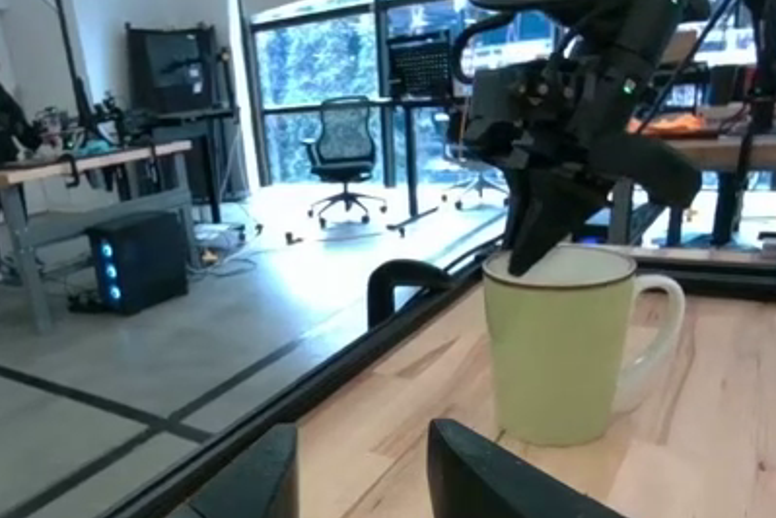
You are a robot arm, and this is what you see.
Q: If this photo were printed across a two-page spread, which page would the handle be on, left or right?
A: Right.
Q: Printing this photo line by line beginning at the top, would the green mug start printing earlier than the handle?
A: Yes.
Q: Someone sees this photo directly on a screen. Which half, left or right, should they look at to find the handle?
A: Right.
